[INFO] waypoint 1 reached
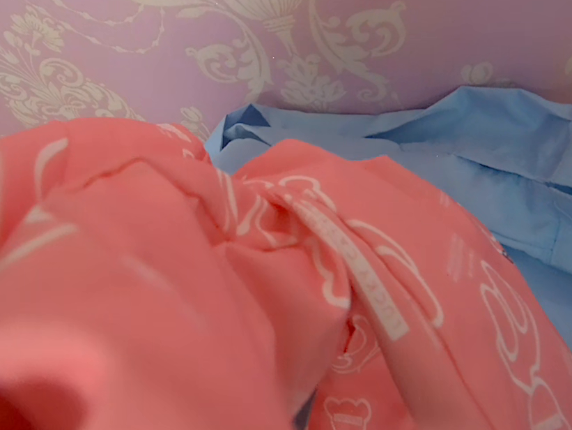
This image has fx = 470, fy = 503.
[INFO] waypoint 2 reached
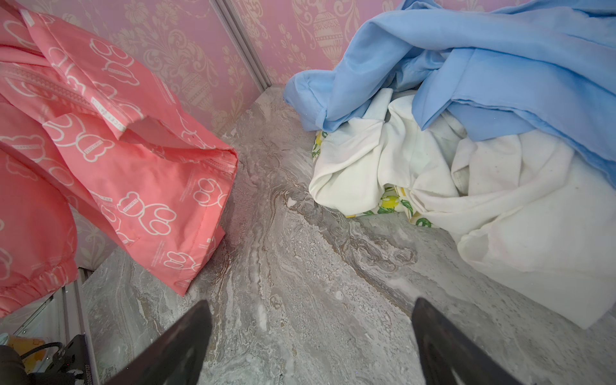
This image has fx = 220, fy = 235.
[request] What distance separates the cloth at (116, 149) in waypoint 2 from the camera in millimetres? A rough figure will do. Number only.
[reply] 268
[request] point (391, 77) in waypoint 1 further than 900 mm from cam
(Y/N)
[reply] N
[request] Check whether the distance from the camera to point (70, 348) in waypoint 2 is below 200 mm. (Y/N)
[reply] N
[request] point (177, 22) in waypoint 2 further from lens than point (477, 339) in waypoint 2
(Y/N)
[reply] Y
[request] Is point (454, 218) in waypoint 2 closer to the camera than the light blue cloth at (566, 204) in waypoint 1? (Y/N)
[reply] Y
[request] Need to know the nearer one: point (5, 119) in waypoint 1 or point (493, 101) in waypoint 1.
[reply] point (493, 101) in waypoint 1
